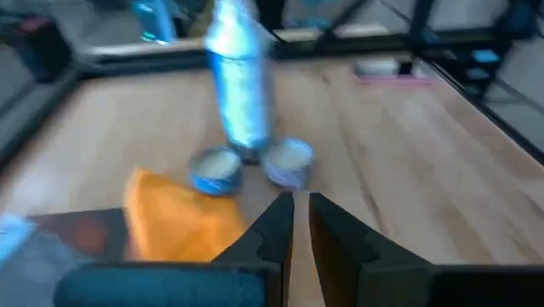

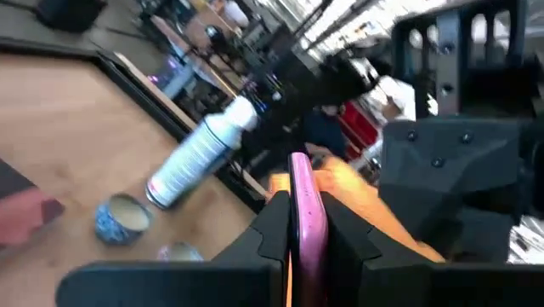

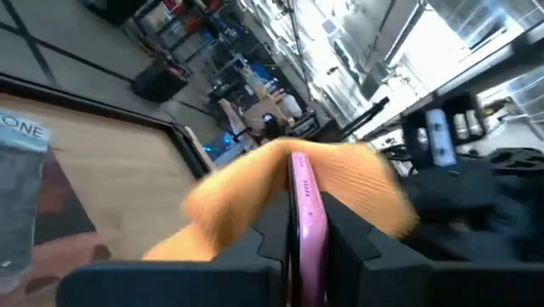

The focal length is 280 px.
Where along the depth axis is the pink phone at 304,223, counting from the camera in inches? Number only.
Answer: 3.2
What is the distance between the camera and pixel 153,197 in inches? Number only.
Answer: 19.5
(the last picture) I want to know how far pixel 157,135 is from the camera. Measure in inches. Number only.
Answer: 26.3
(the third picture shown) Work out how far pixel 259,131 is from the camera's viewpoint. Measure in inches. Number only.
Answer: 90.6
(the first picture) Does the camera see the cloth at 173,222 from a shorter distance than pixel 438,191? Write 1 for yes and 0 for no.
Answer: 1
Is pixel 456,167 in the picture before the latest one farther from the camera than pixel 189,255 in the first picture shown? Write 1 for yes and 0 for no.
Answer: 0
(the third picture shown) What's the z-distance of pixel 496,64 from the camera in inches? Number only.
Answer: 70.2
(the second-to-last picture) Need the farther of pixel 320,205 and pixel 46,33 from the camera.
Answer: pixel 46,33
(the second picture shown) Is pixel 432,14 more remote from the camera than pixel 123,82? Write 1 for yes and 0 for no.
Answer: 0
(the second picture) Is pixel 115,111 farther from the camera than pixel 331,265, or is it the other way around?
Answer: pixel 115,111
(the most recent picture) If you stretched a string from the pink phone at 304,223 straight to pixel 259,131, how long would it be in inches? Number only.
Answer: 88.1
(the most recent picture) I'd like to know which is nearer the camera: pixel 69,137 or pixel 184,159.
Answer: pixel 69,137
